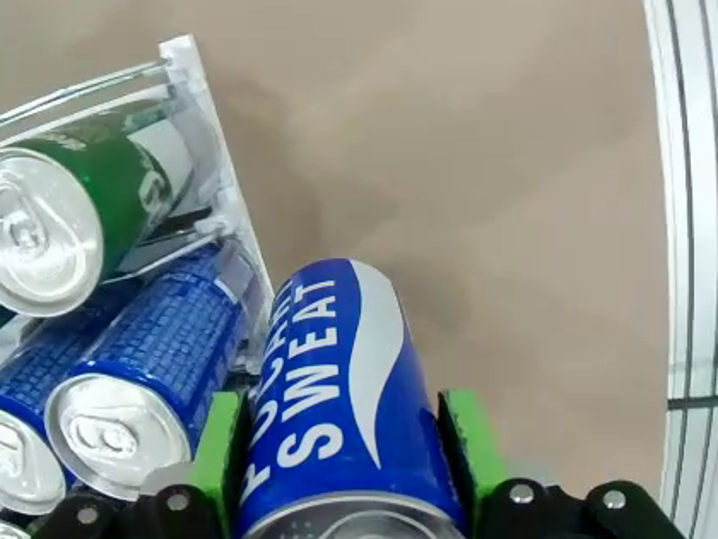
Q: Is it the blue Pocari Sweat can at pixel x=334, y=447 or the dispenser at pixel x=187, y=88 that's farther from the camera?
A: The dispenser.
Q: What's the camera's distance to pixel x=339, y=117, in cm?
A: 29.0 centimetres.
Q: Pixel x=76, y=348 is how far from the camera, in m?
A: 0.225 metres.
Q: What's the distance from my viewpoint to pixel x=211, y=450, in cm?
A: 12.6 centimetres.
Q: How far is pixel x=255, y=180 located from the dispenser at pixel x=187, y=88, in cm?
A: 5.7 centimetres.
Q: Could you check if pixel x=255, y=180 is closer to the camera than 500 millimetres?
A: Yep.
